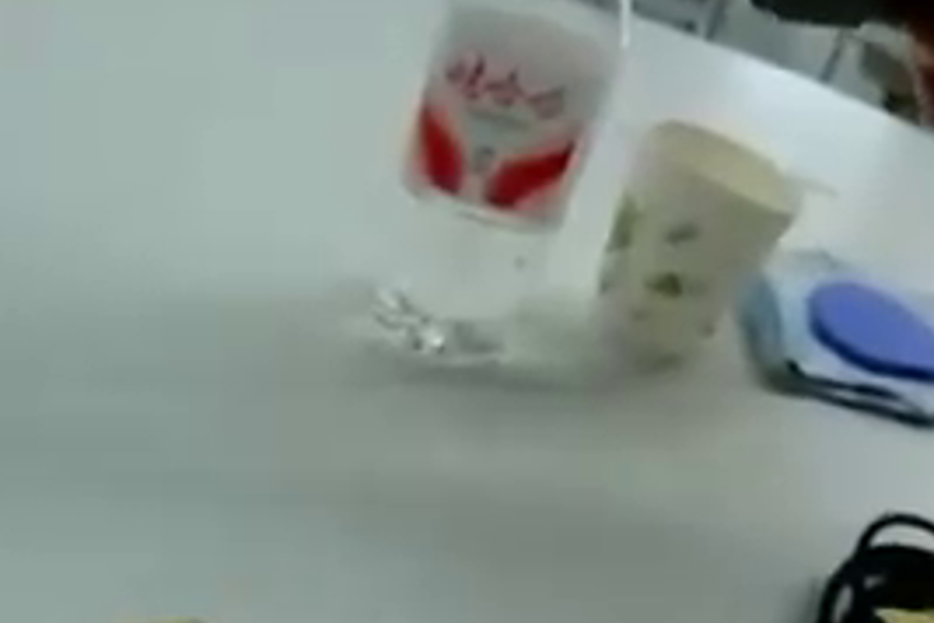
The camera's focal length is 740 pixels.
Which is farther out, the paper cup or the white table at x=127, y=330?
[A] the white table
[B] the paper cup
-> B
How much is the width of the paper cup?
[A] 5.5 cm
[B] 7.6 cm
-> A
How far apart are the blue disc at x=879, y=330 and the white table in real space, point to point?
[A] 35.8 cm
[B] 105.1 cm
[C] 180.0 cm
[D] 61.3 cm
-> A
